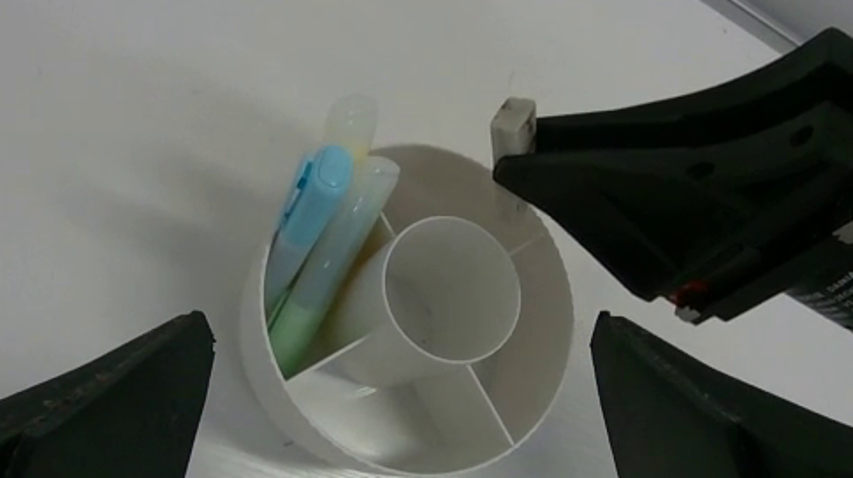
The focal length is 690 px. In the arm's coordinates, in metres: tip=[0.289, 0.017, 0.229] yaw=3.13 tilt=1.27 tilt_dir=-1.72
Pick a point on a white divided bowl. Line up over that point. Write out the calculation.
White divided bowl: at (445, 424)
Spot straight below the gripper: (231, 434)
Error right in the picture ≈ 0.103 m
Error up in the picture ≈ 0.006 m
Picture right, in the arm's axes = (cos(yaw), sin(yaw)) = (cos(3.13), sin(3.13)) = (-1.000, 0.012)
Picture up, in the arm's axes = (-sin(yaw), cos(yaw)) = (-0.012, -1.000)
Move = error right · picture right + error up · picture up = 0.103 · (-1.000, 0.012) + 0.006 · (-0.012, -1.000) = (-0.103, -0.005) m
Target = tip + move = (0.289, 0.017) + (-0.103, -0.005) = (0.186, 0.012) m
Length of the move = √((-0.103)² + (-0.005)²) = 0.103 m
Already lined up (within 0.02 m)? 0.103 ≥ 0.02, so no
